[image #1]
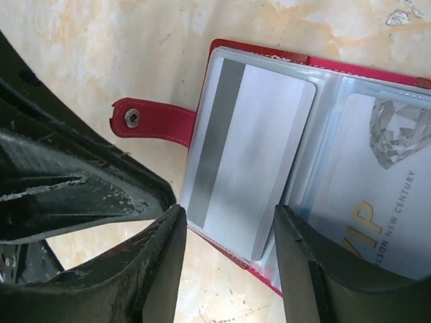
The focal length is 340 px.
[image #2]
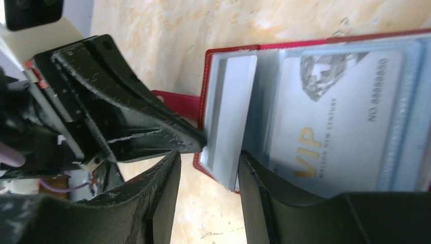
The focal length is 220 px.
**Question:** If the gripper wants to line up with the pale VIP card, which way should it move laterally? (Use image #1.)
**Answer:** right

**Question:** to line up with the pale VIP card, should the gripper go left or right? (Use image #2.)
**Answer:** right

